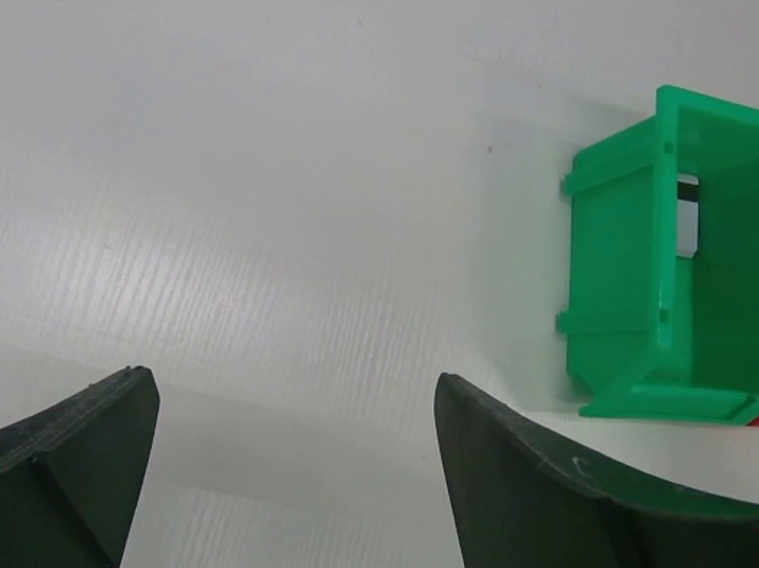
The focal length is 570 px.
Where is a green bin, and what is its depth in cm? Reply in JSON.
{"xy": [662, 325], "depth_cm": 28.4}
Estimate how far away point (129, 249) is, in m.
0.29
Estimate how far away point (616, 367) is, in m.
0.32
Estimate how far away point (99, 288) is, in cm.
29.0
